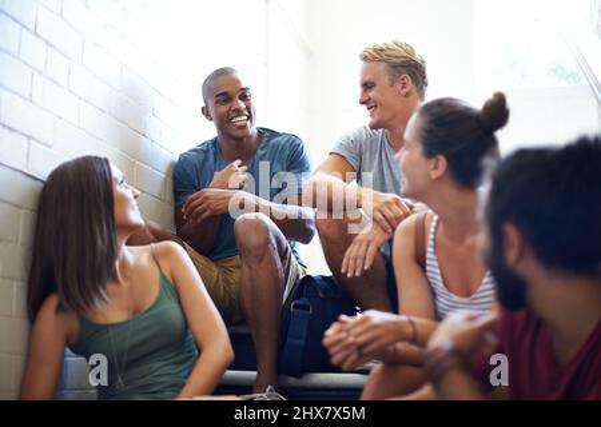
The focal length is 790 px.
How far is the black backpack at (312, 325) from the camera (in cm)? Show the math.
Endpoints: (331, 276), (298, 376)
Physical size ~ 26.7 cm
Size in pixels = sqrt((331 - 298)**2 + (376 - 276)**2) = 105 px
Depth = focal length * physical size / size in pixels = 790 * 26.7 / 105 = 200.9 cm
